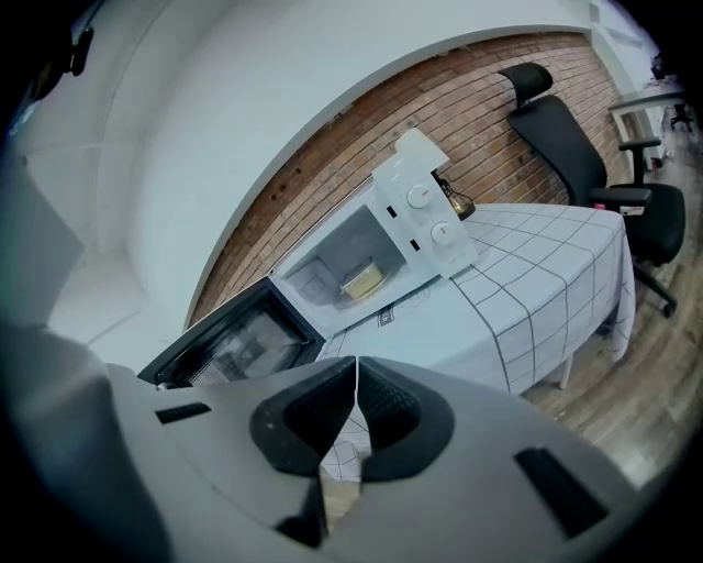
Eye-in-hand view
### Is pixel <200, 286> in excess of 200 centimetres from the lens? Reply YES or NO.
NO

### Please tell me the depth of the container at <361, 279> as seen from the camera. Report lengths in centimetres. Number only.
42.1

### Pixel <364, 266> vs pixel <417, 306>: is the first one farther from the camera? Reply YES or NO.
YES

### Checking: how far is pixel <417, 198> from my camera right now? Report lengths in centimetres. Number only.
24.4

